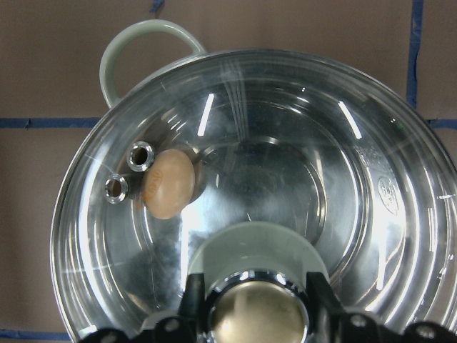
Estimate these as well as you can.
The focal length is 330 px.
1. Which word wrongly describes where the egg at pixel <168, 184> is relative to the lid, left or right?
right
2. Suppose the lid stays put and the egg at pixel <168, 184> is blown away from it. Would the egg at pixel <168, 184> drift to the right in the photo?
no
